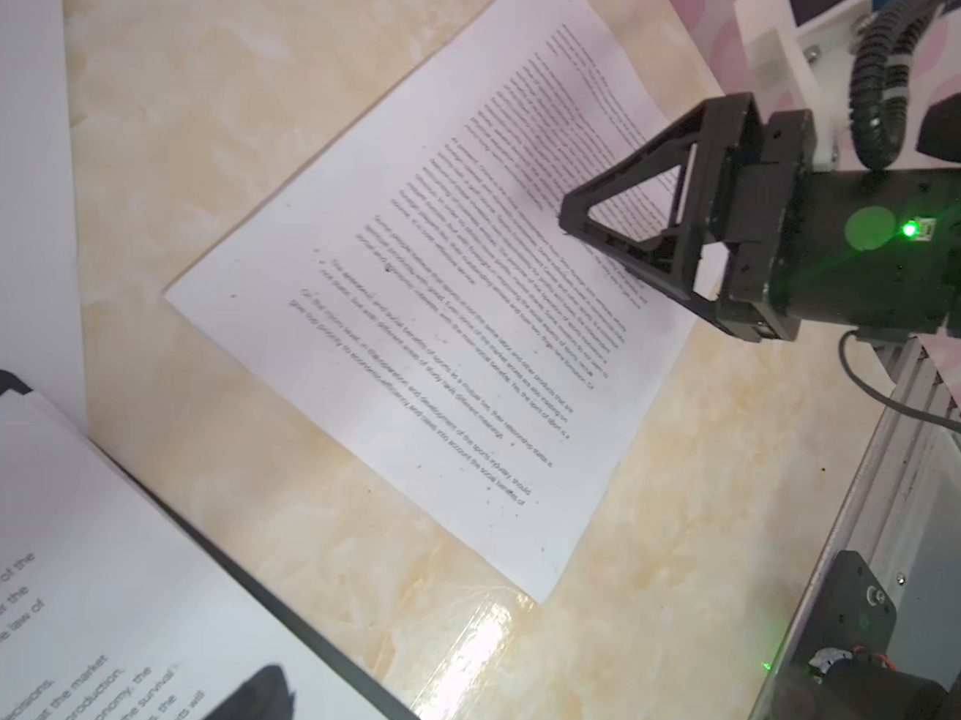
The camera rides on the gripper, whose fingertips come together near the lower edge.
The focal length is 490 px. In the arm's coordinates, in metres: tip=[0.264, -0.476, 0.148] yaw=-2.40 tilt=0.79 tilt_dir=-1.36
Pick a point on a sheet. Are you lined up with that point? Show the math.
Sheet: pixel (454, 336)
Where the gripper would land if it went straight down: (377, 597)
Error right in the image: about 0.030 m
Error up in the image: about 0.114 m
Image right, in the arm's axes = (cos(yaw), sin(yaw)) = (cos(-2.40), sin(-2.40)) = (-0.737, -0.675)
Image up, in the arm's axes = (-sin(yaw), cos(yaw)) = (0.675, -0.737)
Move = error right * image right + error up * image up = 0.030 * (-0.737, -0.675) + 0.114 * (0.675, -0.737) = (0.055, -0.104) m
New position = tip + move = (0.264, -0.476) + (0.055, -0.104) = (0.319, -0.580) m
Distance to move = sqrt(0.055^2 + (-0.104)^2) = 0.118 m
Lined up (within 0.02 m)? 0.118 >= 0.02, so no
